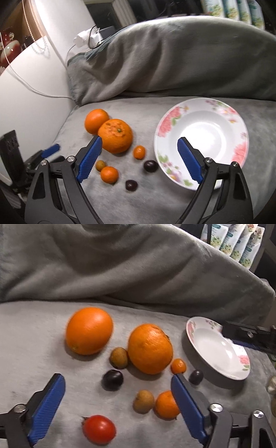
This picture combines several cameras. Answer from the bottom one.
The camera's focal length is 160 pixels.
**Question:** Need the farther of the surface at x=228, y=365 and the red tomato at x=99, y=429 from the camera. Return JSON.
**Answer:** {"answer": "surface at x=228, y=365"}

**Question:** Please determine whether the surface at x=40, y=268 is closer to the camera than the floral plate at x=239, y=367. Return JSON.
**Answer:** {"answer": true}

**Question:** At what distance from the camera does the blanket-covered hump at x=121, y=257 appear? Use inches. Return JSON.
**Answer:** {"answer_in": 11}

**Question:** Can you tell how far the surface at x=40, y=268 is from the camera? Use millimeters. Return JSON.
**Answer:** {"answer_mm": 251}

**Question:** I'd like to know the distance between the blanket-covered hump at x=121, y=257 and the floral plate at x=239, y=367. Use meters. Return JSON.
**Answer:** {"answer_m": 0.34}

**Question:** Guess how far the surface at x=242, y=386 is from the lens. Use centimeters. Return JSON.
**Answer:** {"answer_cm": 28}

